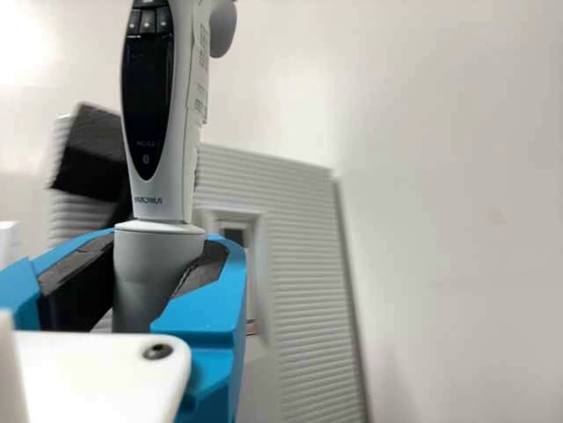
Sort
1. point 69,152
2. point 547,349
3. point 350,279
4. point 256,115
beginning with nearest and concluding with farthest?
1. point 69,152
2. point 547,349
3. point 350,279
4. point 256,115

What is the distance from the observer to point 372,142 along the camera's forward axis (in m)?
0.51

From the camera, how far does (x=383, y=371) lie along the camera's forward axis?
1.474ft

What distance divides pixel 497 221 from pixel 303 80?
0.38 metres

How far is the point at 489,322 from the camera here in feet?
1.24

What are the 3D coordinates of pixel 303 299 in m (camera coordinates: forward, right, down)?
(0.436, 0.025, 0.099)

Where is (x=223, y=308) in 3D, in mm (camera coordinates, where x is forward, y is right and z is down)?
(82, -12, 21)

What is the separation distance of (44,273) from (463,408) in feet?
1.38

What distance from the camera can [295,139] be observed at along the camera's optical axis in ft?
2.06

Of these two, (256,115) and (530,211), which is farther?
(256,115)

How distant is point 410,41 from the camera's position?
1.589 feet

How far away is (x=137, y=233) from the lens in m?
0.10

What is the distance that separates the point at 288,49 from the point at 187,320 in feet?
2.19

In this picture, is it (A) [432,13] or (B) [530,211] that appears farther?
(A) [432,13]

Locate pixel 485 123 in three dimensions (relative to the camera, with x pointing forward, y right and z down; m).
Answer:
(0.400, 0.210, -0.091)

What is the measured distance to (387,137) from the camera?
49.1 cm

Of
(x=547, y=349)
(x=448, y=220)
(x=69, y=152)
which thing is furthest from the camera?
(x=448, y=220)

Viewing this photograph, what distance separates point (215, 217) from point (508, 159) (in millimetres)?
296

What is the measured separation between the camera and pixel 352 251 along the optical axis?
500 millimetres

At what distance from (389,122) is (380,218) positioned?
0.12 m

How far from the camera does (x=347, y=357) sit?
453 mm

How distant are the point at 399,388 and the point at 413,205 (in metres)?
0.21
